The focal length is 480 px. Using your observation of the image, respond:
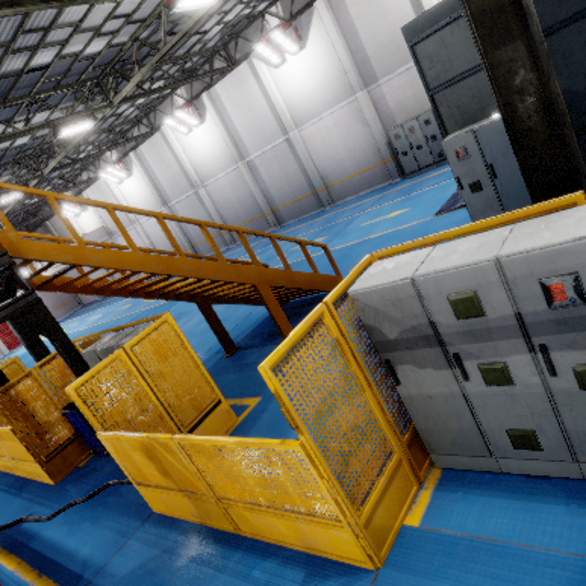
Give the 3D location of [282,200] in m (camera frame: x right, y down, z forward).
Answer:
(-0.59, -4.97, 26.60)

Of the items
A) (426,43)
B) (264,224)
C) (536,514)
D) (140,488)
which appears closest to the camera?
(536,514)

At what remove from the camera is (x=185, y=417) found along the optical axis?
769cm

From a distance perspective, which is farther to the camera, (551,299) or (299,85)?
(299,85)

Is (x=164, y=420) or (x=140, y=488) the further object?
(x=164, y=420)

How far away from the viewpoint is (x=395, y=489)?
4674 millimetres

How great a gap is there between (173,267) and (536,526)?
6.63 m

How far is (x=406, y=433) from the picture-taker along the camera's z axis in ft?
16.3

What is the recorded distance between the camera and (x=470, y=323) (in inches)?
155

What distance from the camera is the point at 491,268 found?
3604mm

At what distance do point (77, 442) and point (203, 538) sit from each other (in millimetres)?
5564

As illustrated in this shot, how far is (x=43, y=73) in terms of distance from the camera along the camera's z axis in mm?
15623

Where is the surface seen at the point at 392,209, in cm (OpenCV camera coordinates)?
(354, -292, 1738)

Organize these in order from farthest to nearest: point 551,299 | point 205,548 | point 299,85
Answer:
point 299,85 → point 205,548 → point 551,299

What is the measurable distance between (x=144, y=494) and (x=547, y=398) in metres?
5.56

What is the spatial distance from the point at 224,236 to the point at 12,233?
77.4 ft

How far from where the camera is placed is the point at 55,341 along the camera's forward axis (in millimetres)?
6699

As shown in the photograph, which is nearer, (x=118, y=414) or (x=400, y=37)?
(x=118, y=414)

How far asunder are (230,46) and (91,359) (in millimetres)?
19850

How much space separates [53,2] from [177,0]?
3.15 m

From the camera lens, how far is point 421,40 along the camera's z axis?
998cm

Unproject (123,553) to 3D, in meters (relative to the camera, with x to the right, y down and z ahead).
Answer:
(-2.31, 3.55, 6.42)

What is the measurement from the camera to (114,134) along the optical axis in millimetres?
29358
